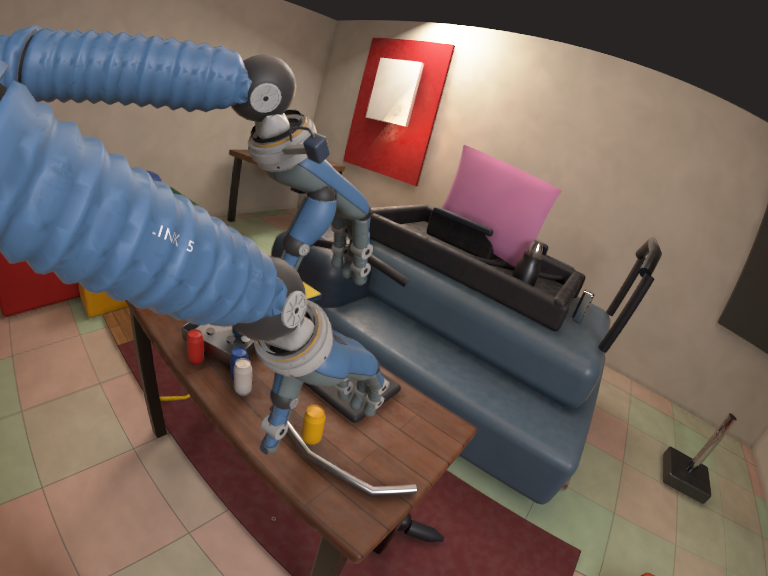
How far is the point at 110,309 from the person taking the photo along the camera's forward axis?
2048 millimetres

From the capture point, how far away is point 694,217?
232.9 centimetres

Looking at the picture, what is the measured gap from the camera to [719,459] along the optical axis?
2000 mm

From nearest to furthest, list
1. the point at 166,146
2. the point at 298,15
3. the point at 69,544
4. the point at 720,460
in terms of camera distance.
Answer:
the point at 69,544, the point at 720,460, the point at 166,146, the point at 298,15

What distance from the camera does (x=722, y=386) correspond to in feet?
7.709

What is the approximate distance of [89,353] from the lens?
1689mm

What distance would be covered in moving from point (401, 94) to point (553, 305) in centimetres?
295.3

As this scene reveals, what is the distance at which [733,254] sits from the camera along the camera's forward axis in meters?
2.154

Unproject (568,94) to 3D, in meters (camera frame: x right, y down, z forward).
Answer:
(1.656, -1.736, 2.743)

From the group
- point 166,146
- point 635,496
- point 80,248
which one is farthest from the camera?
point 166,146

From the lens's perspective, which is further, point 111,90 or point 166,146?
point 166,146

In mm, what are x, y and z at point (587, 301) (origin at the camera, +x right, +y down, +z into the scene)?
(1134, 75, 1862)

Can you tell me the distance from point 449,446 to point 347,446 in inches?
9.91

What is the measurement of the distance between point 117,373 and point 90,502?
821 millimetres

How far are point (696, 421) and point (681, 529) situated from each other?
156.7 cm

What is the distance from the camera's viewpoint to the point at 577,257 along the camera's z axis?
3069 millimetres

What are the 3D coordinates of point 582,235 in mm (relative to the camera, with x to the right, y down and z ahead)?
(1784, -472, 2998)

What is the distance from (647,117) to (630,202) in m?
0.778

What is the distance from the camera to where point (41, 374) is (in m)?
1.403

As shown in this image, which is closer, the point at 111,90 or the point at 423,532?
the point at 111,90

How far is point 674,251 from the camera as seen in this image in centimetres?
250.3

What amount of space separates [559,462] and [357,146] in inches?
153.60

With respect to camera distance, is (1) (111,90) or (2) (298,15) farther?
(2) (298,15)
